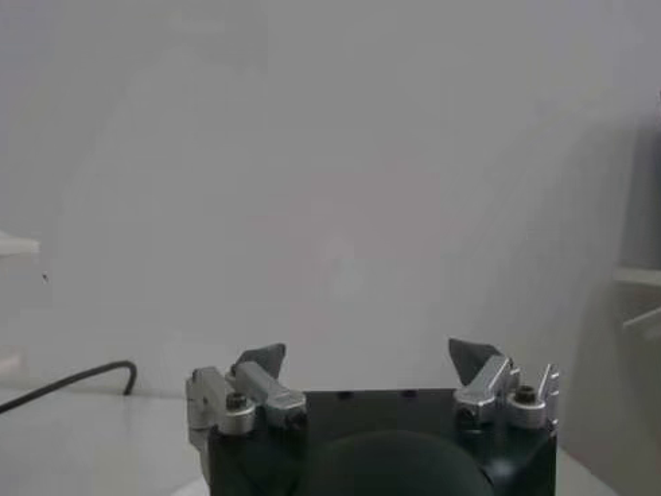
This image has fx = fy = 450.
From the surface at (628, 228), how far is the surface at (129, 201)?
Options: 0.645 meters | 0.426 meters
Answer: 0.645 meters
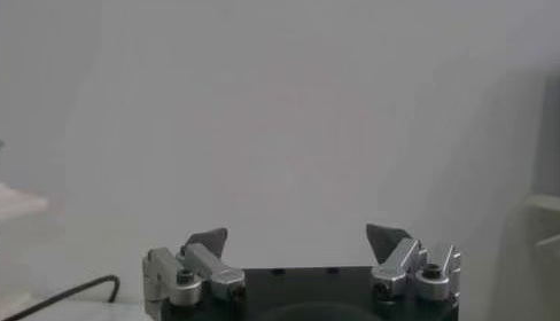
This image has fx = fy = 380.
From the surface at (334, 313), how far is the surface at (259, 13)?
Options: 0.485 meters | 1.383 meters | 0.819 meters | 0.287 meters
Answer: 0.485 meters
